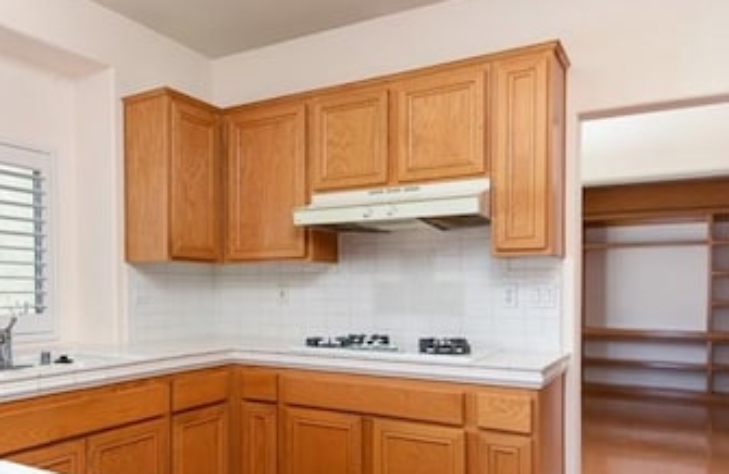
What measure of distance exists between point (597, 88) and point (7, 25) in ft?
8.94

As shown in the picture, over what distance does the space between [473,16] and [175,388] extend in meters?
2.40

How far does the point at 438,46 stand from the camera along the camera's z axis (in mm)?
3503

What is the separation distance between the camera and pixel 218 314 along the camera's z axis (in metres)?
3.95

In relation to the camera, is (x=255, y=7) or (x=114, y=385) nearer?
(x=114, y=385)

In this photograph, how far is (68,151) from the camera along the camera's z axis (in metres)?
3.31

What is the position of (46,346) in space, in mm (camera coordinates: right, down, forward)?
(-1665, 573, 2998)

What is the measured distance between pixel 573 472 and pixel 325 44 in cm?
266

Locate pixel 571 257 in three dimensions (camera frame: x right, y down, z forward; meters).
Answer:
(0.94, 0.11, 3.14)

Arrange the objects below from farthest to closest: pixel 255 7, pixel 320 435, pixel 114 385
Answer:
pixel 255 7 → pixel 320 435 → pixel 114 385

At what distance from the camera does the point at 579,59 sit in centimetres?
321

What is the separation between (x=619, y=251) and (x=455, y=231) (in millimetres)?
4764

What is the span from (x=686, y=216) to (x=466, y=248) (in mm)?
4588

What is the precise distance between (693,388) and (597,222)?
6.53 ft

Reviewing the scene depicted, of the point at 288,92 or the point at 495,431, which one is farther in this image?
the point at 288,92

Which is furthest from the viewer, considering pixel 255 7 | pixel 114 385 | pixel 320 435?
pixel 255 7

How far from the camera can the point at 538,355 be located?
2.92m

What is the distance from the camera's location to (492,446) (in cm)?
257

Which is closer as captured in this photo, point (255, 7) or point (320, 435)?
point (320, 435)

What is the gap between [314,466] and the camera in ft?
9.49

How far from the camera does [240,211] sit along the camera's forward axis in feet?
11.6

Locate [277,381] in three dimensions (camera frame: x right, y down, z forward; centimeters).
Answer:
(-44, 72, 300)

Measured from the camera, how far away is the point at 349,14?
141 inches
